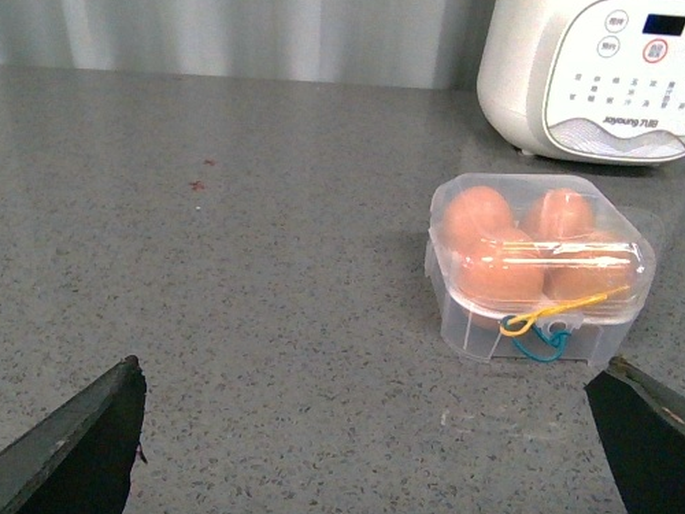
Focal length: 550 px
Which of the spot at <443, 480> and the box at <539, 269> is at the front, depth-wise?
the spot at <443, 480>

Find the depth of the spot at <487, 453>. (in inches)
approx. 9.1 inches

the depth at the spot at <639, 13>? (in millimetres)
approx. 430 millimetres

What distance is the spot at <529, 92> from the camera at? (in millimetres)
approx. 485 millimetres

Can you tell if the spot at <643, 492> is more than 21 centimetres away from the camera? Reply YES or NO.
NO

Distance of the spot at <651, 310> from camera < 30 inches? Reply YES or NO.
YES

